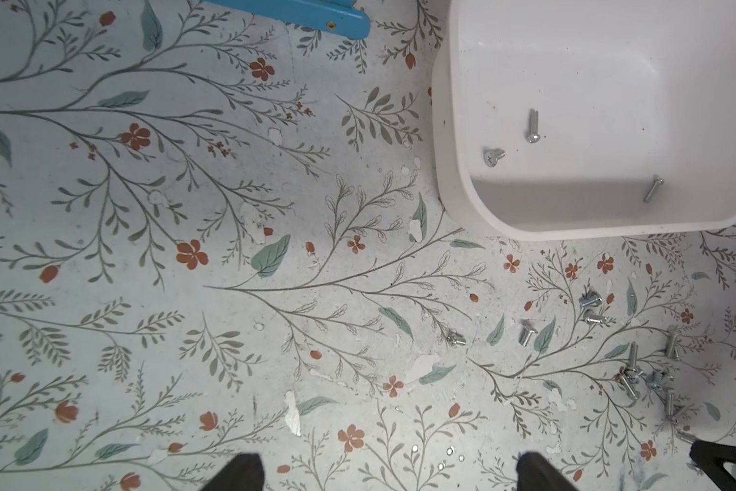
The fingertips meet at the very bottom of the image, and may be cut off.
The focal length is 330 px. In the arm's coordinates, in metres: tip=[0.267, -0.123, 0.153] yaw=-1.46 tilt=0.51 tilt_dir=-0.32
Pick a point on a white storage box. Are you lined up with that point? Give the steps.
White storage box: at (583, 69)
Going straight down, the gripper lands at: (350, 355)
Error right in the picture: about 0.194 m
Error up in the picture: about 0.215 m
Picture right, in the arm's axes = (cos(yaw), sin(yaw)) = (cos(-1.46), sin(-1.46)) = (0.111, -0.994)
Picture up, in the arm's axes = (-sin(yaw), cos(yaw)) = (0.994, 0.111)
Move = error right * picture right + error up * picture up = 0.194 * (0.111, -0.994) + 0.215 * (0.994, 0.111) = (0.235, -0.169) m
New position = tip + move = (0.267, -0.123) + (0.235, -0.169) = (0.502, -0.292) m
Length of the move = sqrt(0.235^2 + (-0.169)^2) = 0.289 m
Lined up (within 0.02 m)? 0.289 >= 0.02, so no
